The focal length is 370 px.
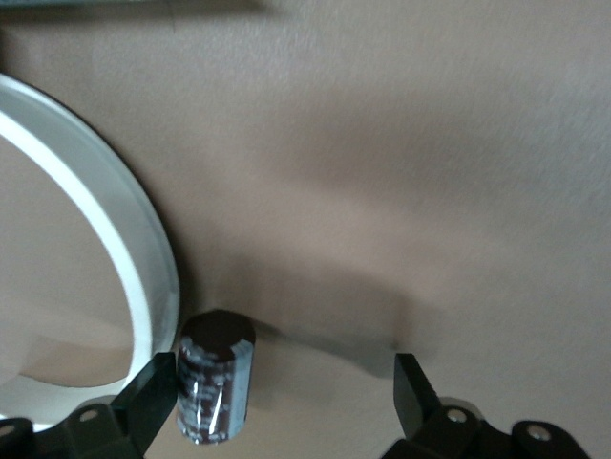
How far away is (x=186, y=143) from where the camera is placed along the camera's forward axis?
0.133 meters

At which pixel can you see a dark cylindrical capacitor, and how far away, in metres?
(216, 377), 0.136 metres

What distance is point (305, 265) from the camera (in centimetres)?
14.3

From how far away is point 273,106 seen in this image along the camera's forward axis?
0.122 meters

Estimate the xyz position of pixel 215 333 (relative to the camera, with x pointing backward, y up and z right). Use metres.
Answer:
(-0.145, -0.039, -0.037)

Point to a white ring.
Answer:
(115, 238)

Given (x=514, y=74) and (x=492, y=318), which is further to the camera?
(x=492, y=318)

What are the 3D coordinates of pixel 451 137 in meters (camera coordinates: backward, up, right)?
(-0.116, 0.030, 0.045)

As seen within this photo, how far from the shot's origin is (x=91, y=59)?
127 millimetres

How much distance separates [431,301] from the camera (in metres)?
0.139

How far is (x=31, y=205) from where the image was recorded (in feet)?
0.512

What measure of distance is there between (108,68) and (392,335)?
144 millimetres

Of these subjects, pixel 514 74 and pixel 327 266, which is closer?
pixel 514 74

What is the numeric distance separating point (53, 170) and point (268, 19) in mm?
83

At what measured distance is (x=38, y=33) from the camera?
0.417 feet

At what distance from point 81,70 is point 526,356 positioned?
0.195 meters

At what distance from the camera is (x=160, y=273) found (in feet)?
0.463
